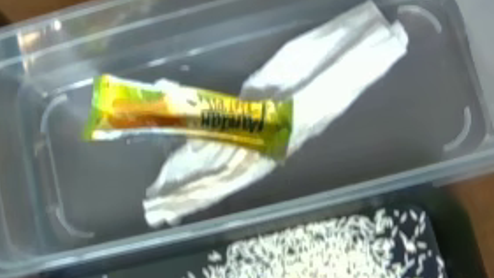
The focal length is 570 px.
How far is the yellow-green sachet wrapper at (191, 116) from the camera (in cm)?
36.7
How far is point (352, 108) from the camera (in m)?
0.374
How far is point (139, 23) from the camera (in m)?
0.341
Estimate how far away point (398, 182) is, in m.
0.294
